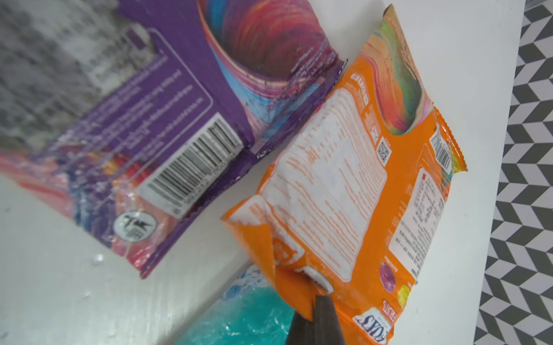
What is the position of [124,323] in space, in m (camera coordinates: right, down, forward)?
(-0.065, 0.061, 0.103)

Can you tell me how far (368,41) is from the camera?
13.0cm

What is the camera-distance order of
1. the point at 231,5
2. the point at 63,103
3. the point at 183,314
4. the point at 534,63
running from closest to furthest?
the point at 63,103
the point at 231,5
the point at 183,314
the point at 534,63

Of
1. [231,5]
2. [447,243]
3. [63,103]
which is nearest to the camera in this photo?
[63,103]

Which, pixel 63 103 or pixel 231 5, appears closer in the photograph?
pixel 63 103

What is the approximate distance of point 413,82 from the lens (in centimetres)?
15.1

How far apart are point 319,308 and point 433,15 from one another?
0.228 metres

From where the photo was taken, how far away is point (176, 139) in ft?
0.261

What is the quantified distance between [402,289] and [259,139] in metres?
0.126

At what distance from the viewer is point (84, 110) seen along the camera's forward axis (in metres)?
0.067

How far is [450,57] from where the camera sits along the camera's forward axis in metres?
0.194

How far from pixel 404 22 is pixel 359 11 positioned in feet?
0.162

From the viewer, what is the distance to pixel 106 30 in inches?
2.63

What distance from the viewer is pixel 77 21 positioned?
64mm

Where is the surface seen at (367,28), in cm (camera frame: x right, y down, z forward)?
(6.1, -8.9, 14.5)

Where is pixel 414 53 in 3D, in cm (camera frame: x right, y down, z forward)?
(11.0, -8.8, 17.0)

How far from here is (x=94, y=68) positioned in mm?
67

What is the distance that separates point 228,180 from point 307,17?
7.9 cm

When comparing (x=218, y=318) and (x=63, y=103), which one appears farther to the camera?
(x=218, y=318)

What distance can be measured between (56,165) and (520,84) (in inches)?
17.68

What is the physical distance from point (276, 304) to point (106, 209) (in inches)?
3.52

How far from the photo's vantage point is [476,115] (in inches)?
8.81

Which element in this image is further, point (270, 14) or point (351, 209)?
point (351, 209)
